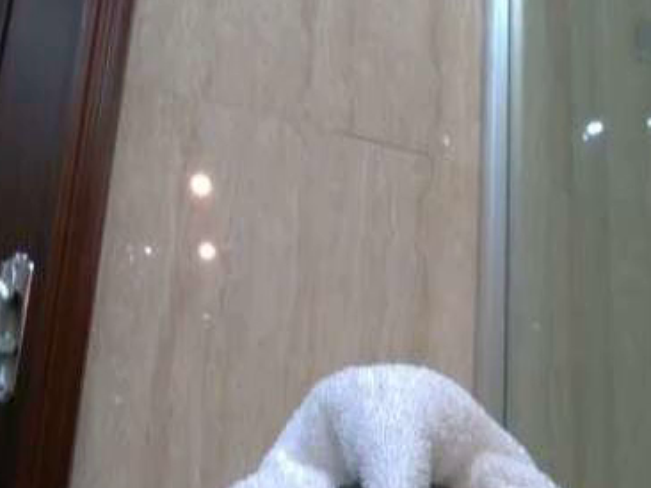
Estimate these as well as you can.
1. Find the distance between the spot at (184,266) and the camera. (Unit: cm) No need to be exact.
around 76 centimetres
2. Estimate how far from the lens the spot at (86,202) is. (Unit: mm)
around 733 millimetres
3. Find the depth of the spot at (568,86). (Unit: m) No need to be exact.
around 0.91 metres
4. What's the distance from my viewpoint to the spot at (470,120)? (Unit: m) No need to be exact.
around 0.89 metres
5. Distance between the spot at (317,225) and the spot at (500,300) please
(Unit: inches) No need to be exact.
around 11 inches
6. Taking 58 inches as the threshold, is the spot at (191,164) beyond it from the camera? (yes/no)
no
